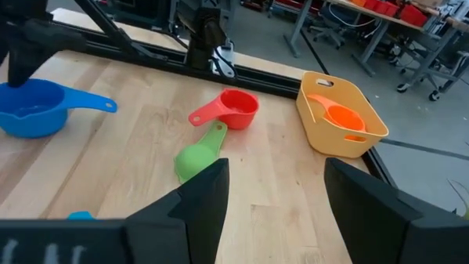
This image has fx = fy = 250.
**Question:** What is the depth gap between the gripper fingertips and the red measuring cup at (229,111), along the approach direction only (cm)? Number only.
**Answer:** 31.5

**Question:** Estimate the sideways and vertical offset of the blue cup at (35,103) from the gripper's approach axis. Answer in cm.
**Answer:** left 31.8 and down 4.1

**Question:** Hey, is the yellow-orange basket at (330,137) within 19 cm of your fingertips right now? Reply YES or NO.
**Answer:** NO

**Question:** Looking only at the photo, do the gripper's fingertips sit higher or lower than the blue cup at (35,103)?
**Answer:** lower

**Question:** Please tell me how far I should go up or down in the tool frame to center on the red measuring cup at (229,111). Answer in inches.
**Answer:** down 2.9

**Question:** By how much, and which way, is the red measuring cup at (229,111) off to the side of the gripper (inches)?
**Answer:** left 1.9

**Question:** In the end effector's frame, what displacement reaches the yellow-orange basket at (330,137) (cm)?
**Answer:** right 13.1, down 12.7 and forward 32.6

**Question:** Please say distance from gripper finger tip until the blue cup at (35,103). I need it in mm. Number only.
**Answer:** 405

